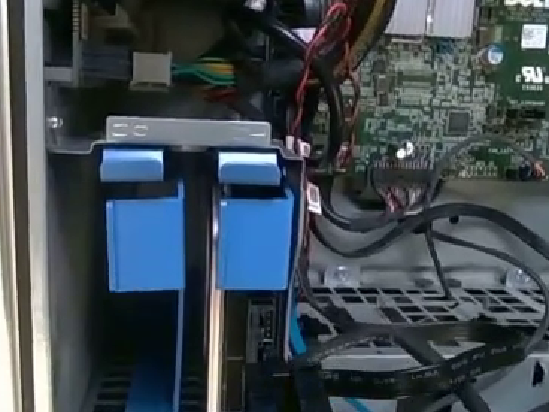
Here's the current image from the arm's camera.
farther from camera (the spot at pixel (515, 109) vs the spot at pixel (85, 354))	spot at pixel (515, 109)
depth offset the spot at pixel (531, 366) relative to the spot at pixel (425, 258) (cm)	-8.1
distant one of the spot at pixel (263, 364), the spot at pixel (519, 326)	spot at pixel (519, 326)
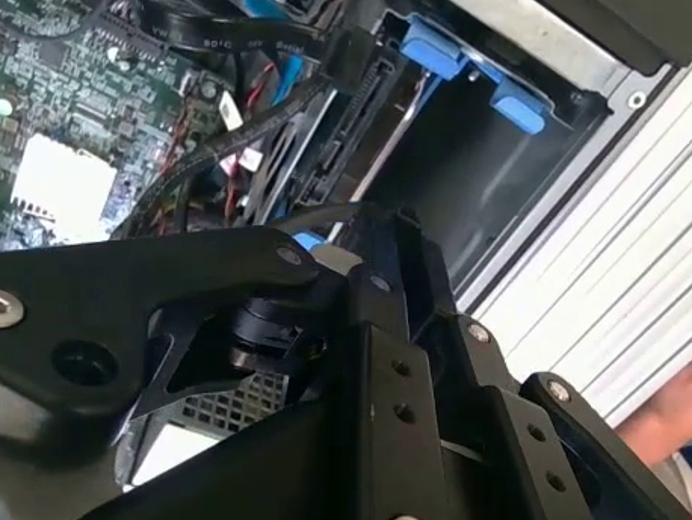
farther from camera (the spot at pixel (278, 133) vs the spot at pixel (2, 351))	spot at pixel (278, 133)
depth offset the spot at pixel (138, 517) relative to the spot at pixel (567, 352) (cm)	-37.7
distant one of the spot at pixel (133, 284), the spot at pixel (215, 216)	spot at pixel (215, 216)
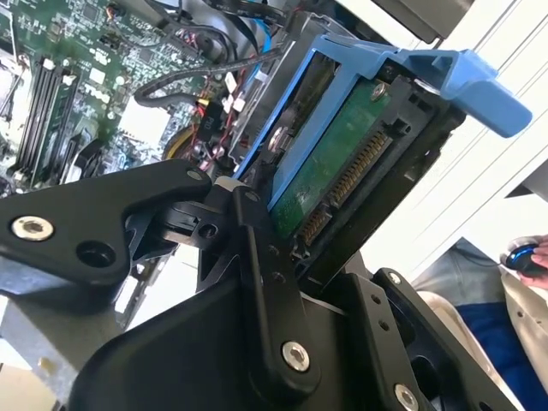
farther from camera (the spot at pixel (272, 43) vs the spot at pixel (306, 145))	spot at pixel (272, 43)
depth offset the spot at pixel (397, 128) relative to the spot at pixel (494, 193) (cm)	-36.1
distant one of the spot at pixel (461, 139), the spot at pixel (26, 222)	spot at pixel (461, 139)
